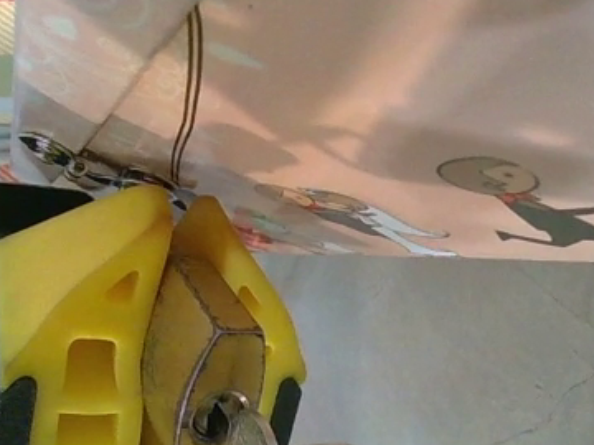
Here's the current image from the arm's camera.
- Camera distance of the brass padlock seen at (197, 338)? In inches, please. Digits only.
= 3.7
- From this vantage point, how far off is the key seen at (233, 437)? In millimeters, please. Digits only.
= 94
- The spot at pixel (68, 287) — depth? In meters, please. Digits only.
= 0.101
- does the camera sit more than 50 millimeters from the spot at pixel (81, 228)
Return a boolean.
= True
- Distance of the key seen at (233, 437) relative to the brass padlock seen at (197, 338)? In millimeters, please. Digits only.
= 16
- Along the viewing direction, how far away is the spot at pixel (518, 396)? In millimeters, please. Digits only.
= 218
